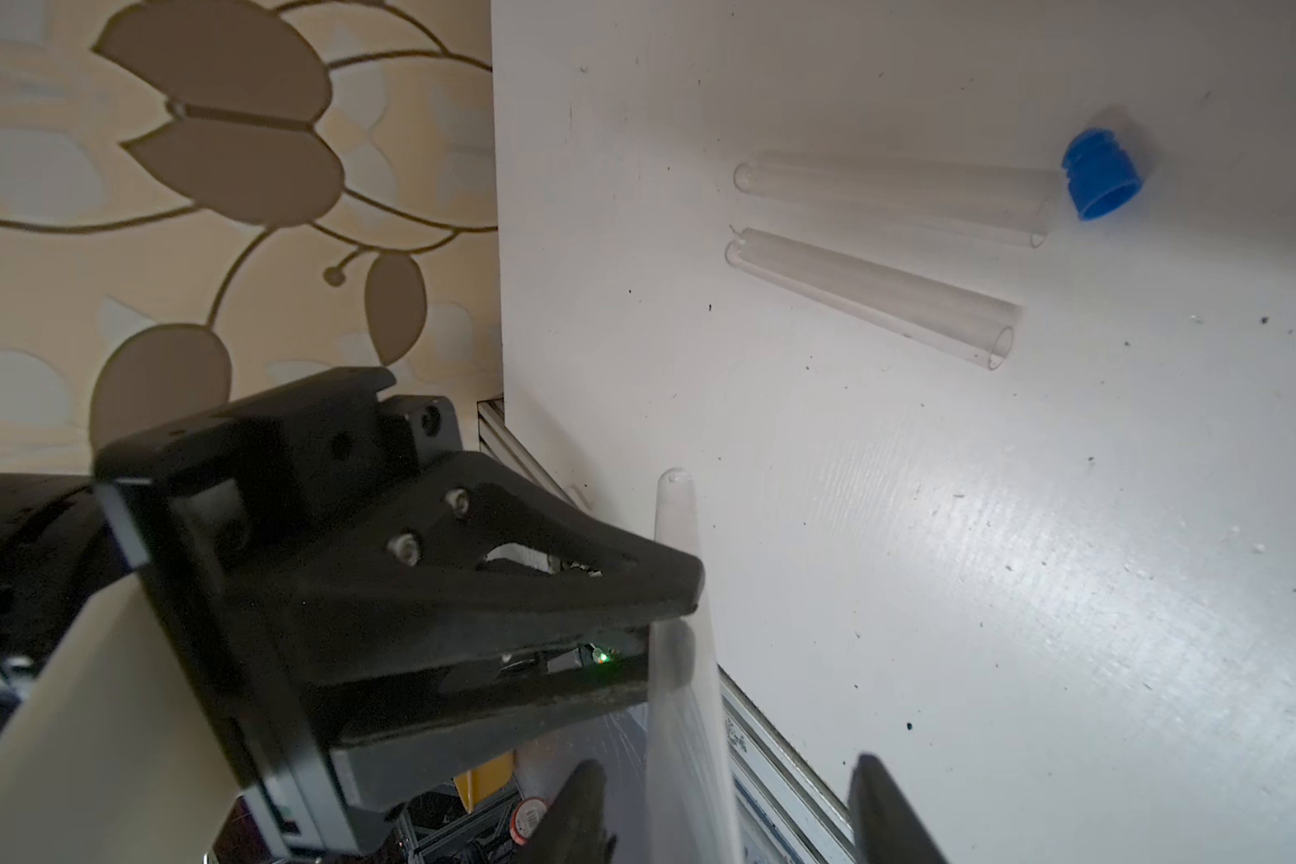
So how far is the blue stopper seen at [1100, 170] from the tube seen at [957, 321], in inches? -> Roughly 2.3 in in a straight line.
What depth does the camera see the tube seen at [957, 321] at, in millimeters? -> Approximately 207 mm.
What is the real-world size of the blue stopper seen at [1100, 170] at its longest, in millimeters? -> Probably 23 mm.
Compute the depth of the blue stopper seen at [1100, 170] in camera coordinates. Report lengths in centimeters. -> I'd say 15.9 cm.
